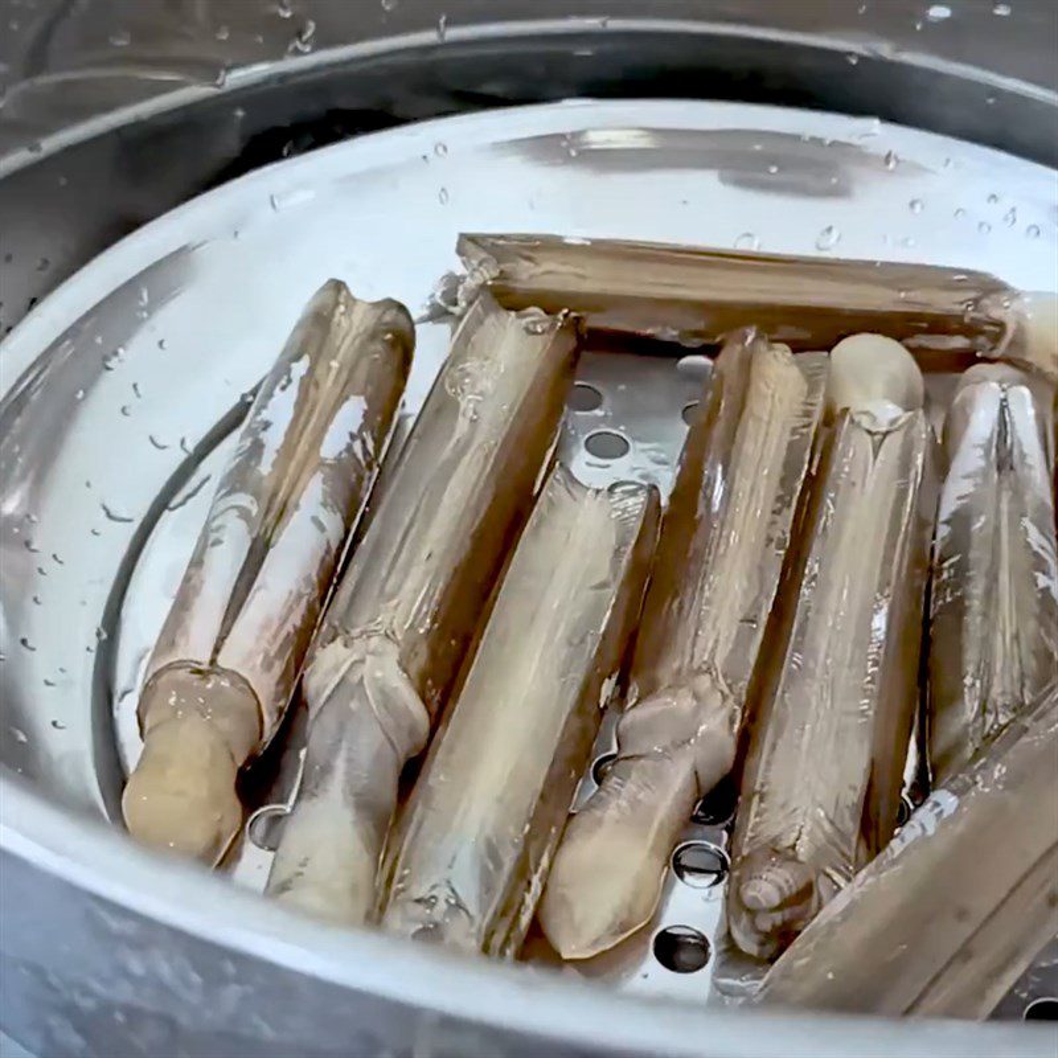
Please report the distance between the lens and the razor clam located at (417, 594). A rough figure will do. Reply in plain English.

In camera coordinates, the razor clam located at (417, 594) has a depth of 20 inches.

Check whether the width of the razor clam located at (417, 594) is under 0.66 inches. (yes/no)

No

